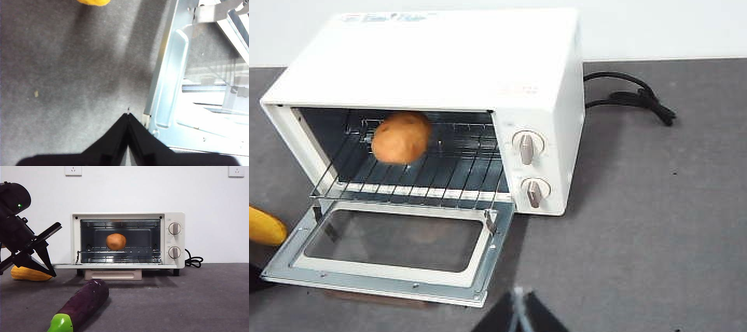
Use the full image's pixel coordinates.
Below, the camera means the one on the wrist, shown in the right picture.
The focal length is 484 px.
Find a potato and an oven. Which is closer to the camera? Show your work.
Potato: at (401, 138), depth ≈ 60.3 cm
Oven: at (440, 97), depth ≈ 53.0 cm
Comparison: 53.0 < 60.3
Answer: oven
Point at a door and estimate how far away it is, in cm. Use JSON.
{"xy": [390, 250], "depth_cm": 66.5}
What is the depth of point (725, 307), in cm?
55.3
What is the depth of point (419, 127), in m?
0.624
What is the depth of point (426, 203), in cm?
66.2
